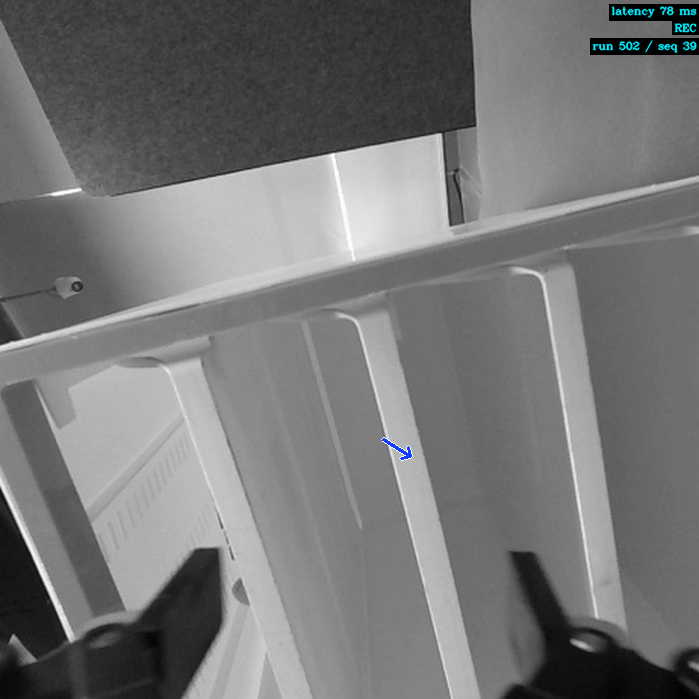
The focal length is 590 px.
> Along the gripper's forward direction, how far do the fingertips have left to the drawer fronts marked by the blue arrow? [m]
About 0.06 metres
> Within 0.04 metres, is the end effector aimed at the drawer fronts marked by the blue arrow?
Yes
